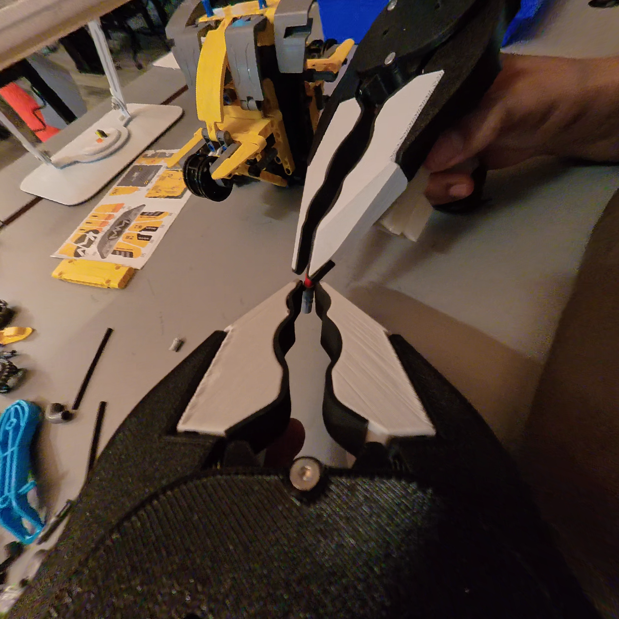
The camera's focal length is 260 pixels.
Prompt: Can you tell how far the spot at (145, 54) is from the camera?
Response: 301.9 cm

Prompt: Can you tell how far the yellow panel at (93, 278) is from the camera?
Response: 24.6 cm

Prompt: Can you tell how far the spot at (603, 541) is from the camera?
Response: 8.1 cm

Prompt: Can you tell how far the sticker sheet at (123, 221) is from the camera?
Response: 29.4 cm

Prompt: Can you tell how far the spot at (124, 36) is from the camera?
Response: 330.3 cm

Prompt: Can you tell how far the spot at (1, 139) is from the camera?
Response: 265.1 cm

